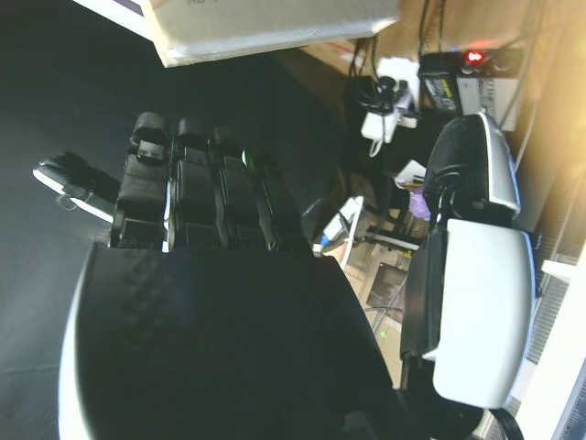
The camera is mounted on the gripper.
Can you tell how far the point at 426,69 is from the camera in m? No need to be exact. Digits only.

0.57

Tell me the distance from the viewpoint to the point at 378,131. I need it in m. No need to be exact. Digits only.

0.78

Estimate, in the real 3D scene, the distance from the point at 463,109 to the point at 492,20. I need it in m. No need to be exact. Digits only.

0.17

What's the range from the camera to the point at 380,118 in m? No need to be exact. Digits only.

0.76

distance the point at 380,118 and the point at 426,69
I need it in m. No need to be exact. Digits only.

0.20

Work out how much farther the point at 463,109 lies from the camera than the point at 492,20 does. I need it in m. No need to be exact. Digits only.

0.14

